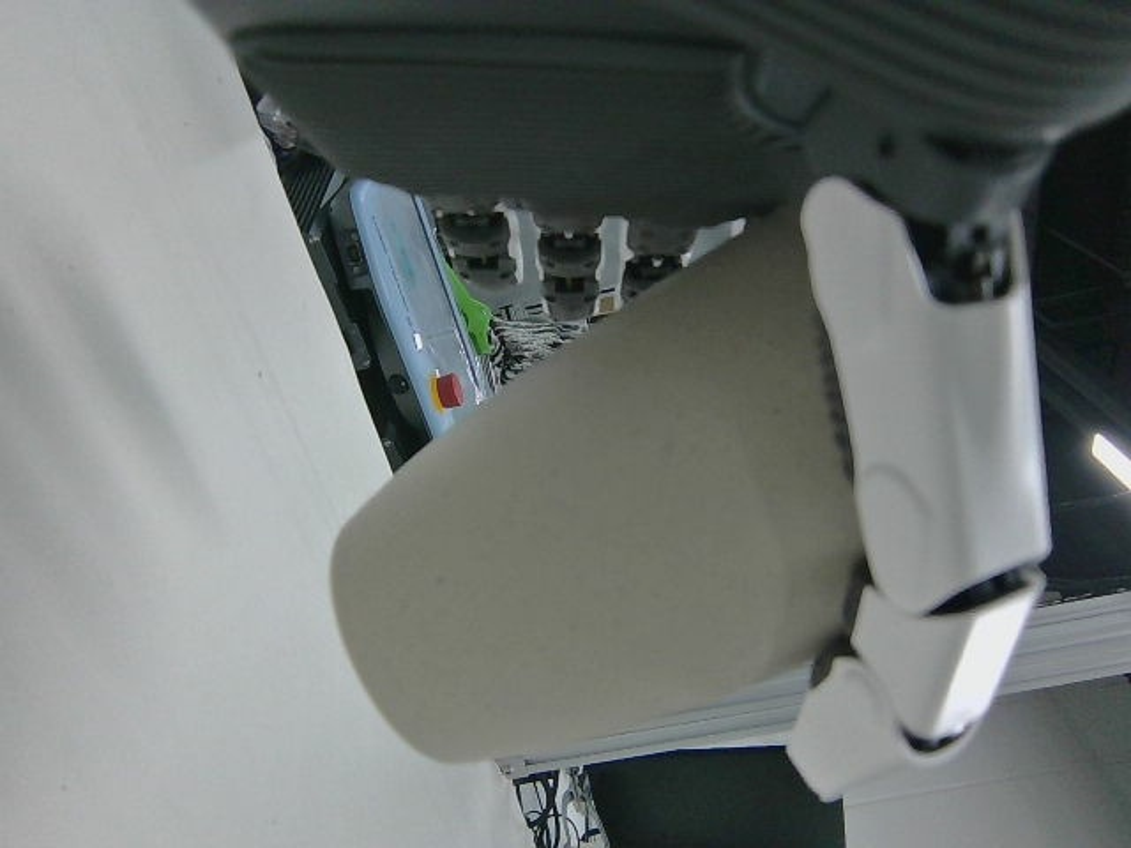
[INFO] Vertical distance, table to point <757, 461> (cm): 19
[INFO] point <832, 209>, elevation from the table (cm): 20
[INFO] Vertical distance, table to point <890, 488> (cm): 20
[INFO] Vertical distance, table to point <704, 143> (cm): 19
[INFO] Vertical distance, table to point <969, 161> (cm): 21
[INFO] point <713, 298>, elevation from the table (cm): 19
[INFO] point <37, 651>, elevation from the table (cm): 0
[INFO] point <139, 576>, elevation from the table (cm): 0
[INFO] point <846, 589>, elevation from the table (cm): 20
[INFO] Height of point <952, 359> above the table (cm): 21
